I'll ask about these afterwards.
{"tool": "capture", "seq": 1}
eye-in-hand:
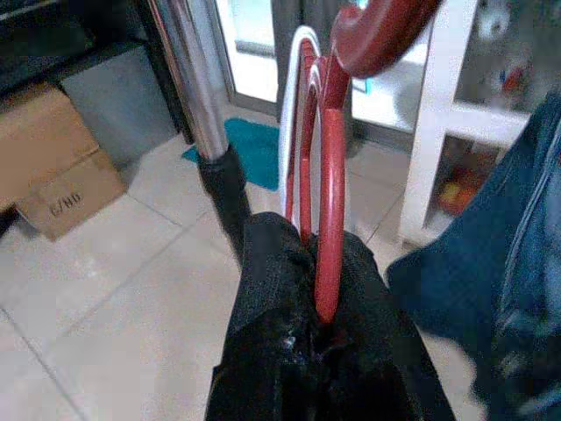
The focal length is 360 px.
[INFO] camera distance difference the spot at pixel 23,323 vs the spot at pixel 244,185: 0.758 meters
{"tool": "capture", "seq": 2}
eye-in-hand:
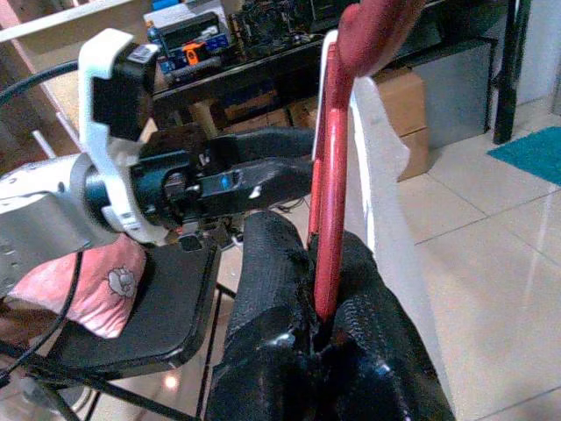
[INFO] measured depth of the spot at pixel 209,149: 0.223 meters
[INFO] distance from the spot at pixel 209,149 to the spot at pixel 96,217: 0.083 meters
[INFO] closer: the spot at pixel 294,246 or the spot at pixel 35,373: the spot at pixel 294,246
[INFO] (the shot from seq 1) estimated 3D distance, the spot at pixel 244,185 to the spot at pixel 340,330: 0.200 meters
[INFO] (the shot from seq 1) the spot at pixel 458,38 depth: 0.604 meters
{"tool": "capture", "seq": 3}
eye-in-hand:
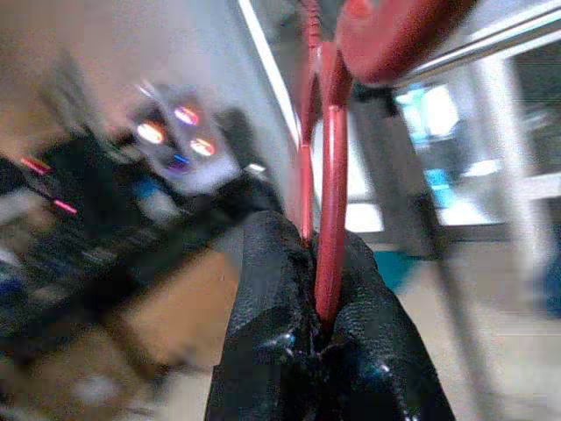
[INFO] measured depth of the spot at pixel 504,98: 0.874 meters
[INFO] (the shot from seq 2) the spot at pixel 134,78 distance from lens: 0.174 meters
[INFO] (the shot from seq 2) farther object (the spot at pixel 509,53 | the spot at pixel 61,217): the spot at pixel 509,53
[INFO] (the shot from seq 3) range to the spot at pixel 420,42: 0.058 meters
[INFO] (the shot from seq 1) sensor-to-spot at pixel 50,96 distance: 1.095 meters
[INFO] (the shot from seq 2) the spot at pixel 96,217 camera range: 0.223 meters
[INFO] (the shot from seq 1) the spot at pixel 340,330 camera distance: 0.061 meters
